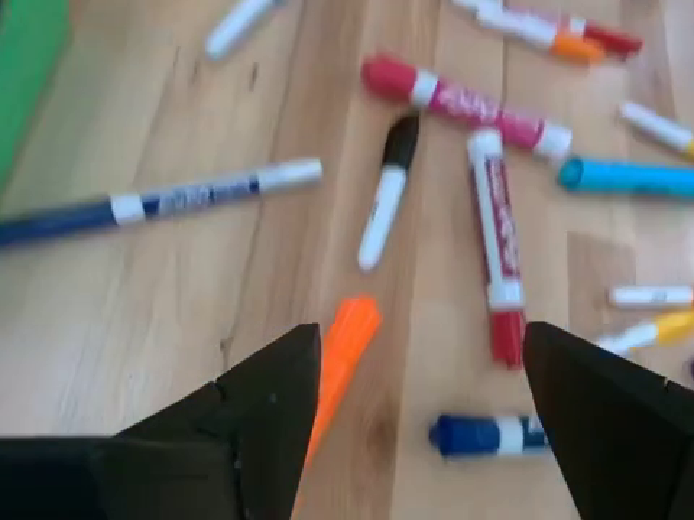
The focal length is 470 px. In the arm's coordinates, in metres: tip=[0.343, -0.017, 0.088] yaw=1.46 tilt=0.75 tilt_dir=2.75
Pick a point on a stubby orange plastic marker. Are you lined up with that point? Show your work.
Stubby orange plastic marker: at (357, 322)
Going straight down, the gripper lands at: (353, 390)
Gap right in the image ≈ -0.001 m
Gap up in the image ≈ 0.027 m
Image right, in the arm's axes = (cos(yaw), sin(yaw)) = (cos(1.46), sin(1.46)) = (0.111, 0.994)
Image up, in the arm's axes = (-sin(yaw), cos(yaw)) = (-0.994, 0.111)
Move = gap right × image right + gap up × image up = -0.001 × (0.111, 0.994) + 0.027 × (-0.994, 0.111) = (-0.027, 0.002) m
Goal = tip + move = (0.343, -0.017) + (-0.027, 0.002) = (0.316, -0.015) m
Length of the move = √((-0.027)² + 0.002²) = 0.027 m
Lined up (within 0.02 m)? 0.027 ≥ 0.02, so no
